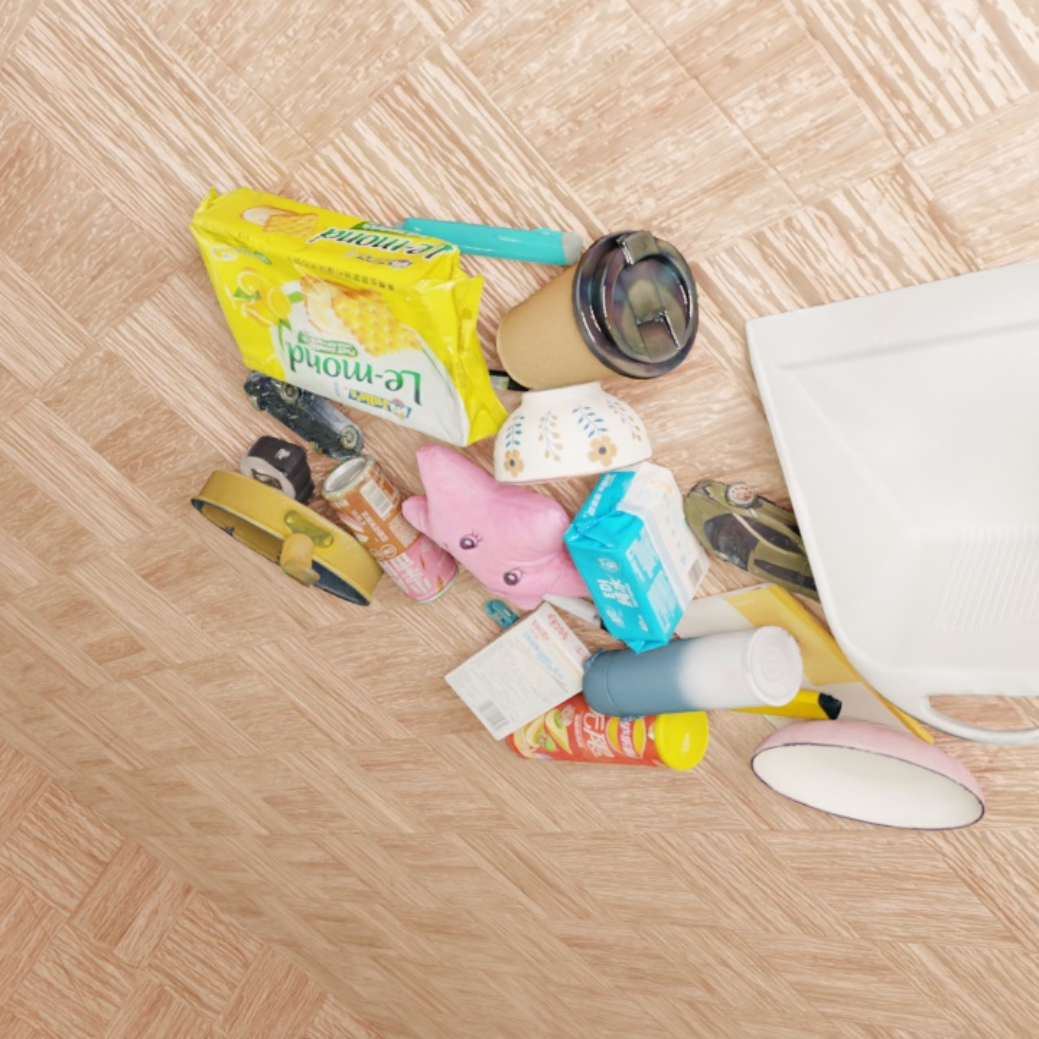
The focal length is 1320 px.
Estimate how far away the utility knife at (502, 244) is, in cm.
89.4
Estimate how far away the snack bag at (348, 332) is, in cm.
96.8
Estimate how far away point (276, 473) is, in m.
1.238
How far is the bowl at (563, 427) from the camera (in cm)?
94.4
